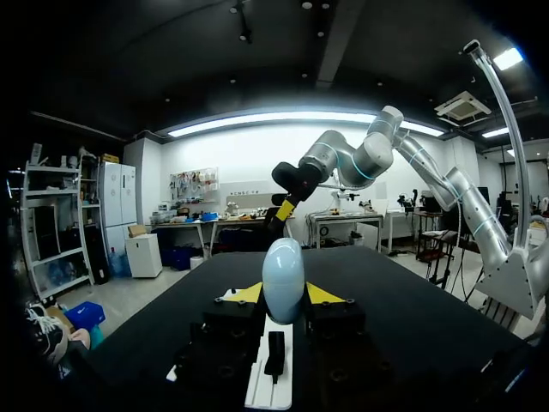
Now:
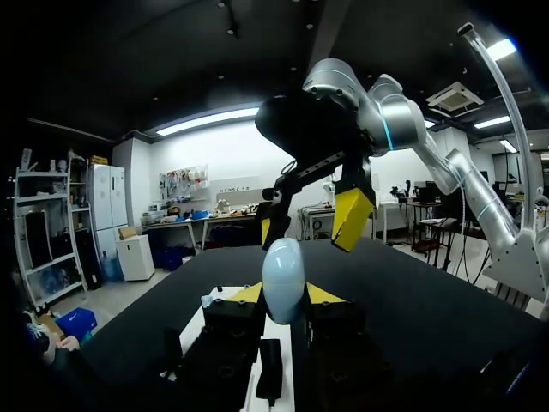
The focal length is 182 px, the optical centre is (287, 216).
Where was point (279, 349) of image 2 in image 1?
[283, 341]
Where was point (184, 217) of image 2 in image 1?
[194, 218]
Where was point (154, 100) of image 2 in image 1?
[166, 102]
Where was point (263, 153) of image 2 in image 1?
[274, 158]
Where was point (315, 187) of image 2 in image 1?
[321, 194]
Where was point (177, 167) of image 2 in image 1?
[187, 169]
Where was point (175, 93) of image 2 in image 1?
[187, 96]
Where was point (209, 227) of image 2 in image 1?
[218, 228]
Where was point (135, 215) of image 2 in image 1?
[144, 214]
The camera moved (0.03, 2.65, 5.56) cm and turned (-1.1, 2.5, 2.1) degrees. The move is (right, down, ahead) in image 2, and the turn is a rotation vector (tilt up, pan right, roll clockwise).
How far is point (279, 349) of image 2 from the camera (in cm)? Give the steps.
Match in image 1: (283, 341)
Lens distortion: too large to triangulate
Estimated depth: about 14.3 cm
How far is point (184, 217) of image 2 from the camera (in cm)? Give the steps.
Match in image 1: (194, 218)
Lens distortion: too large to triangulate
Estimated depth: about 278.3 cm
